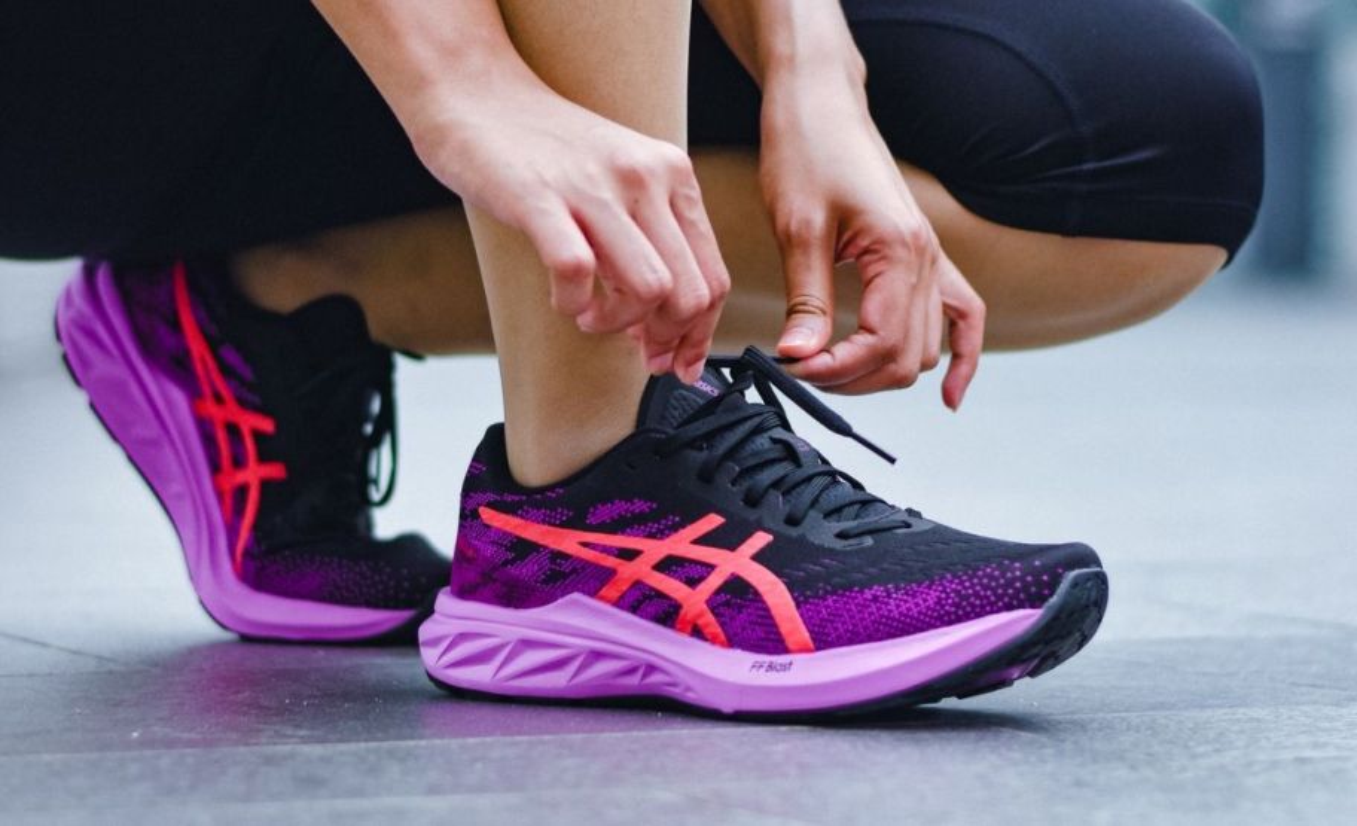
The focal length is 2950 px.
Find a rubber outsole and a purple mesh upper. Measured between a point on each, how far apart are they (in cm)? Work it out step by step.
Rubber outsole: pixel (957, 682), depth ~ 111.8 cm
Purple mesh upper: pixel (734, 602), depth ~ 116.6 cm
Offset across the image ~ 8.8 cm
Depth offset = 116.6 - 111.8 = 4.8 cm
Total distance = sqrt(offset across the image**2 + depth offset**2) = sqrt(8.8**2 + 4.8**2) = 10.0 cm
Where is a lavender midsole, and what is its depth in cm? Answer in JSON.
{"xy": [683, 661], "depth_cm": 116.6}
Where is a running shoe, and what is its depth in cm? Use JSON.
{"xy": [741, 575], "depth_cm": 116.8}
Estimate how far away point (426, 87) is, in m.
1.088
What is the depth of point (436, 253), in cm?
143.3
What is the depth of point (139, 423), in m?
1.455
